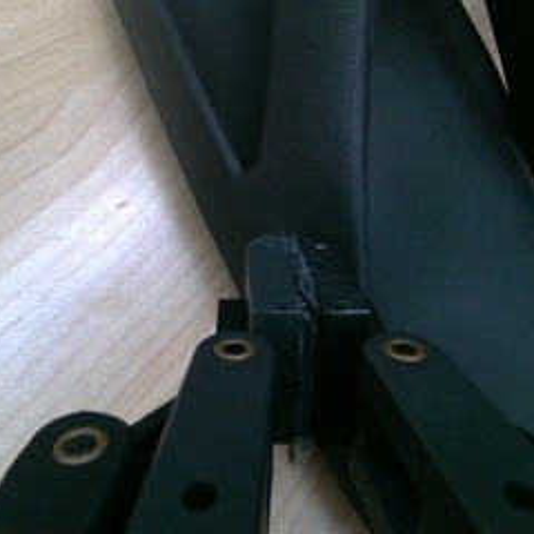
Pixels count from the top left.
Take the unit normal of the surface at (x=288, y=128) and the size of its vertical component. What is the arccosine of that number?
Approx. 49 deg.
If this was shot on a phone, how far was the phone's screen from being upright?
Approx. 65 deg.
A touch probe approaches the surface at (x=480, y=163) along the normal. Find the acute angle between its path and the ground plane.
Approx. 88 deg.
